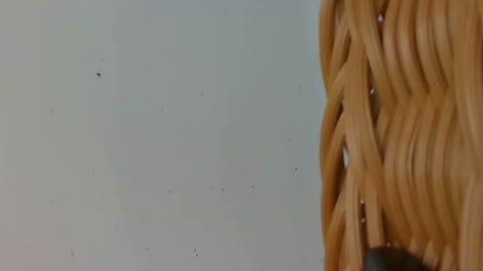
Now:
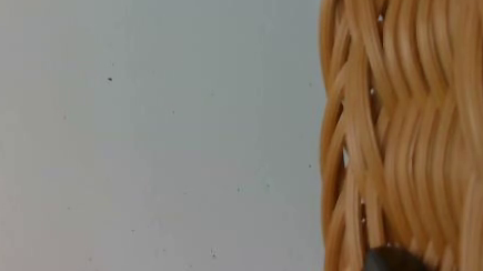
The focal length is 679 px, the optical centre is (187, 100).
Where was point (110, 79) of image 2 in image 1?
[99, 74]
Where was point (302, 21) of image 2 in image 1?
[293, 24]
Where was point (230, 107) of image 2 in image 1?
[218, 107]
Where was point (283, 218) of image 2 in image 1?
[268, 219]
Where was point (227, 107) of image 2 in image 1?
[215, 107]
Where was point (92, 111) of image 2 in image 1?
[79, 107]
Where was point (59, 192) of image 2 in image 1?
[43, 187]
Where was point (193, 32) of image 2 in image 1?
[184, 31]
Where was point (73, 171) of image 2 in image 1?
[58, 166]
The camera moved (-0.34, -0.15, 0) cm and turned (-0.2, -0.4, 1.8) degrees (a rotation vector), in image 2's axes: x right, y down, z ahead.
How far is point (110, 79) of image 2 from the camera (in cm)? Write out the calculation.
In image 1: (99, 74)
Lens distortion: small
Without the rotation = (99, 74) rotated by (0.2, 0.4, -1.8) degrees = (103, 74)
Disparity in x = 103 - 110 = -7 px, too small to triangulate
Estimated depth ≈ 28.8 cm
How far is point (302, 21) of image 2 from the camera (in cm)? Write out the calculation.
In image 1: (293, 24)
Lens distortion: small
Without the rotation = (293, 24) rotated by (0.2, 0.4, -1.8) degrees = (295, 18)
Disparity in x = 295 - 302 = -7 px, too small to triangulate
Estimated depth ≈ 33.8 cm
